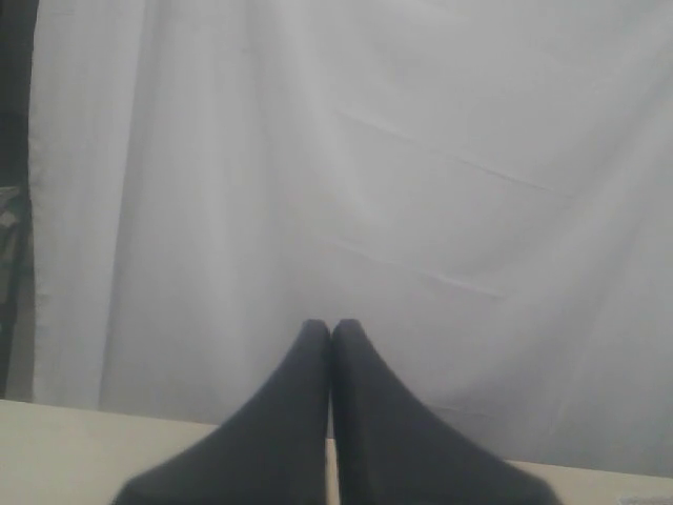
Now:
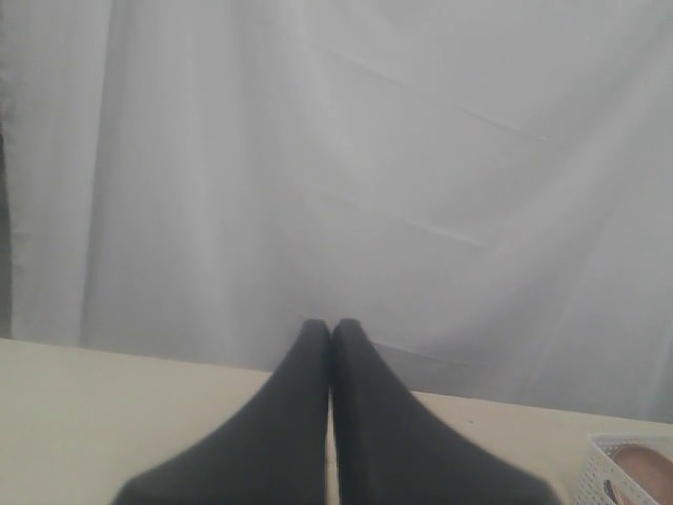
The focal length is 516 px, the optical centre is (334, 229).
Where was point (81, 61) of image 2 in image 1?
[107, 130]
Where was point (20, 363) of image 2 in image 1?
[42, 427]
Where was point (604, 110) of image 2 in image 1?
[613, 161]
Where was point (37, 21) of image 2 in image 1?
[66, 94]
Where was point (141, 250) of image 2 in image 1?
[160, 309]
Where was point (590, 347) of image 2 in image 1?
[616, 401]
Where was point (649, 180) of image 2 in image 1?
[664, 228]
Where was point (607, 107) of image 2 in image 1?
[616, 158]
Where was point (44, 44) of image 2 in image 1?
[73, 115]
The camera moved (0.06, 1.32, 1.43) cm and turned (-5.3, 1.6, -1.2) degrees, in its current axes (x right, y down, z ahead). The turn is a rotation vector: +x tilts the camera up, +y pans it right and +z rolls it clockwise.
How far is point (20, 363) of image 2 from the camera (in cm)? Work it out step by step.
Same point in image 1: (42, 427)
Lens distortion: small
Corrected for the turn = (42, 427) rotated by (5.3, -1.6, 1.2) degrees = (28, 371)
Disparity in x = 28 − 20 = 8 px, too small to triangulate
Depth by eye ≈ 64.7 cm
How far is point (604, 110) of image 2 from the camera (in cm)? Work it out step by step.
Same point in image 1: (613, 161)
Lens distortion: small
Corrected for the turn = (613, 161) rotated by (5.3, -1.6, 1.2) degrees = (601, 119)
Disparity in y = 119 − 110 = 9 px, too small to triangulate
Depth by eye ≈ 102.4 cm
